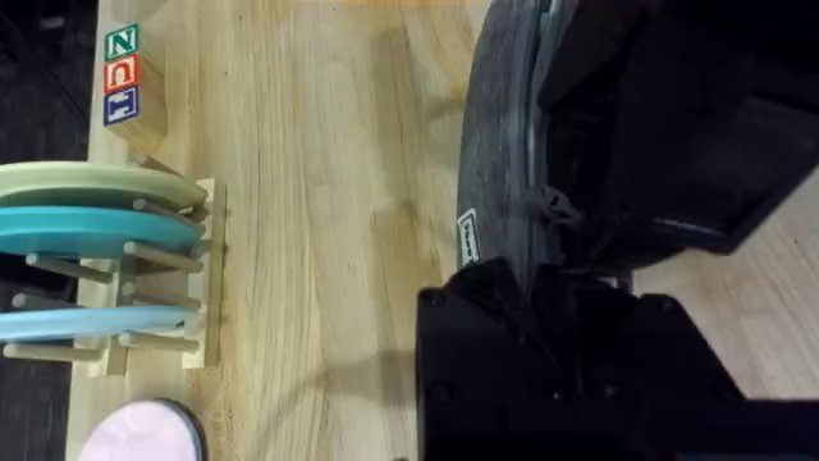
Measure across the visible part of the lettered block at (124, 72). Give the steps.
Real size ≈ 2.8 cm
Endpoints: (104, 79), (137, 68)
Size in pixels = √((137 - 104)² + (79 - 68)²) = 35 px
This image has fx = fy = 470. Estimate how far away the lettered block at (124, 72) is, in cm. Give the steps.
Distance from the camera = focal length × real size / size in pixels = 470 × 2.8 / 35 = 37.6 cm
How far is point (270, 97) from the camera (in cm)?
35.2
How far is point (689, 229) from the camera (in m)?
0.12
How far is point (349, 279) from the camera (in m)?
0.29
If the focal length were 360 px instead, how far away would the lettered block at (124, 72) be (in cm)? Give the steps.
Distance from the camera = focal length × real size / size in pixels = 360 × 2.8 / 35 = 28.8 cm
